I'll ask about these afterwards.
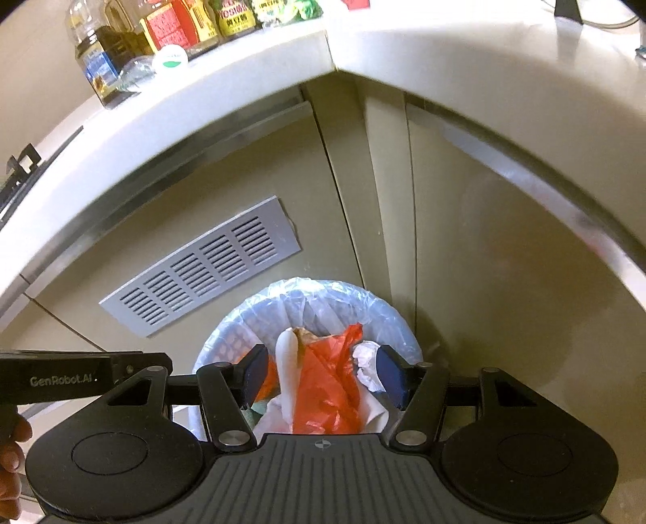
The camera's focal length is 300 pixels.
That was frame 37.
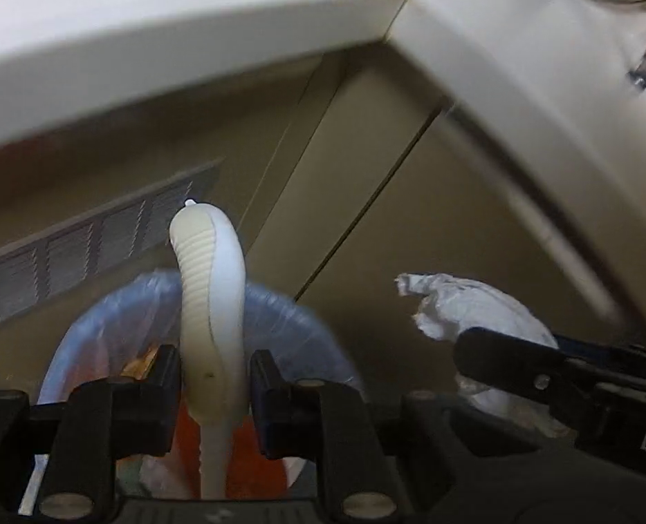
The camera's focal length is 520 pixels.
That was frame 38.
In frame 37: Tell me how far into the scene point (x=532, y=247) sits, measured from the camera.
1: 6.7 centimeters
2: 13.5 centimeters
2: 13.5 centimeters
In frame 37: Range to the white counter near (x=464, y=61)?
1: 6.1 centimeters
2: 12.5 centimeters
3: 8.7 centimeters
3: 8.7 centimeters
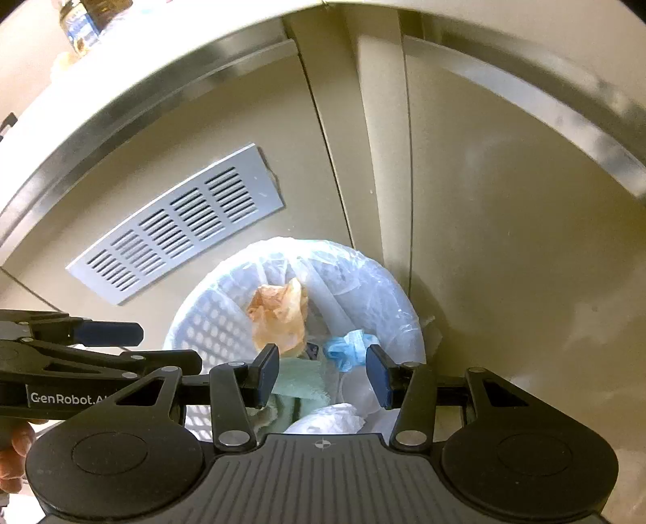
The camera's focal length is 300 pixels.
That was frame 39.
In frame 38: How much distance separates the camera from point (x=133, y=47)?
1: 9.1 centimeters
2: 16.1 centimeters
2: 16.1 centimeters
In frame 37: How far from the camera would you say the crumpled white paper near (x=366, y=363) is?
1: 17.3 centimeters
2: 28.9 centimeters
2: 28.9 centimeters
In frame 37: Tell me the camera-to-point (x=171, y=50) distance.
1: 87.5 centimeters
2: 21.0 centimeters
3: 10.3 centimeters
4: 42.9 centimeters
2: 21.0 centimeters
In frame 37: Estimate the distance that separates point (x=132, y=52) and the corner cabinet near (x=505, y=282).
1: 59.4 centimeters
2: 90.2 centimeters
1: 59.4 centimeters
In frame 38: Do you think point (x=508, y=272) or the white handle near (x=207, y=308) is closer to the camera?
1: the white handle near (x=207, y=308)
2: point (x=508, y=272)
1: the white handle near (x=207, y=308)
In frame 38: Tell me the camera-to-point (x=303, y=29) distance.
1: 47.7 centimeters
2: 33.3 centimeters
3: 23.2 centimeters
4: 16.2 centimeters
3: 23.2 centimeters
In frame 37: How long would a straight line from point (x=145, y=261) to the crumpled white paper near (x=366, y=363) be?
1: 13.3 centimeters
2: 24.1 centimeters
2: 24.1 centimeters
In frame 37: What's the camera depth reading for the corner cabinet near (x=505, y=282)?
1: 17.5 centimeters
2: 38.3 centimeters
1: 17.5 centimeters
